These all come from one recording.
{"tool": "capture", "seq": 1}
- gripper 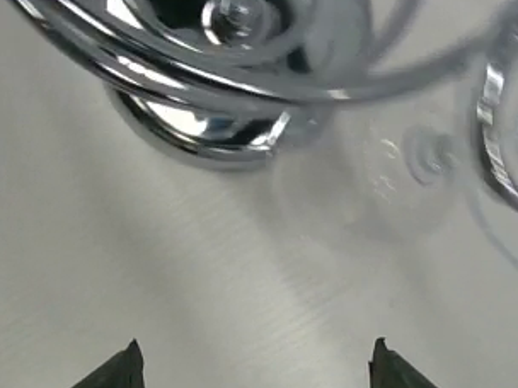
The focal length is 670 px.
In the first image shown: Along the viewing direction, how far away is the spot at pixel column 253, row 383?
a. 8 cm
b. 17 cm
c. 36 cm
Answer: c
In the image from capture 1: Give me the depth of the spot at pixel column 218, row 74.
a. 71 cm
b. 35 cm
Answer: b
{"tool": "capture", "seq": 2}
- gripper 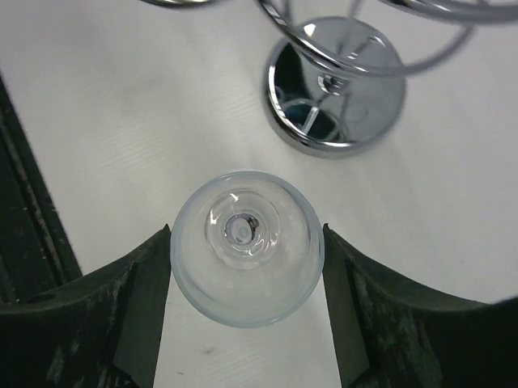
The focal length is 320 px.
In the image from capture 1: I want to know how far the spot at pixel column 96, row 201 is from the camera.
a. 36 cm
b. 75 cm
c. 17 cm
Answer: a
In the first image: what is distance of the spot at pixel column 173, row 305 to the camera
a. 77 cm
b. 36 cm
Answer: b
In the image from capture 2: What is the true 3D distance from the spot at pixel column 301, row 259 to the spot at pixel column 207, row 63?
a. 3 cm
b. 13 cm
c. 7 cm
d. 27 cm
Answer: d
